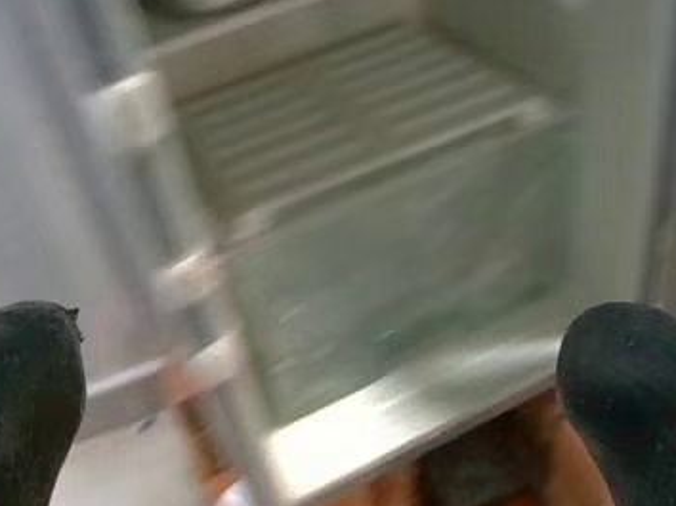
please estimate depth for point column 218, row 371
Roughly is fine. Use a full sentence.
The image puts point column 218, row 371 at a depth of 0.57 metres.
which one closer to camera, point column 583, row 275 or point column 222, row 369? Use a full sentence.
Between point column 583, row 275 and point column 222, row 369, the lens is nearest to point column 222, row 369.
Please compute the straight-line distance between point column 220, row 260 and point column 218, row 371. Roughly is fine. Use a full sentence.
Between point column 220, row 260 and point column 218, row 371, the distance is 0.10 metres.
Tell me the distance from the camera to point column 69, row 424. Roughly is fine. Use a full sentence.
Relative to the camera, point column 69, row 424 sits at a depth of 0.09 metres.
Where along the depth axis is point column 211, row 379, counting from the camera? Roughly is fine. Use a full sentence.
Point column 211, row 379 has a depth from the camera of 0.57 metres.
